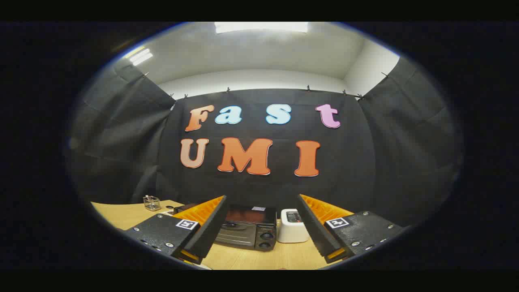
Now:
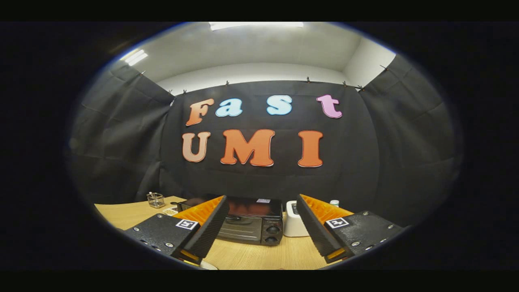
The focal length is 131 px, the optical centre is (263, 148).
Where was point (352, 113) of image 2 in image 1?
[350, 123]
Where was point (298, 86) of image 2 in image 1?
[298, 95]
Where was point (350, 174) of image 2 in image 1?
[346, 183]
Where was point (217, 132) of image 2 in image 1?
[216, 140]
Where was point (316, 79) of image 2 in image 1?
[316, 87]
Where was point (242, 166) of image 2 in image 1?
[239, 174]
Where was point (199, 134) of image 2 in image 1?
[198, 141]
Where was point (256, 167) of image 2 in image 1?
[252, 176]
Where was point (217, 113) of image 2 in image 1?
[216, 120]
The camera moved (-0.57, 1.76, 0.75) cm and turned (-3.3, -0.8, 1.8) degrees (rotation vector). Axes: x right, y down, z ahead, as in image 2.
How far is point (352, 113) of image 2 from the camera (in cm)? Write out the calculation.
Same point in image 1: (350, 123)
Lens distortion: too large to triangulate
Depth ≈ 87.0 cm
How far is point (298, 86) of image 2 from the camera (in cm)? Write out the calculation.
Same point in image 1: (298, 95)
Lens distortion: too large to triangulate
Depth ≈ 101.1 cm
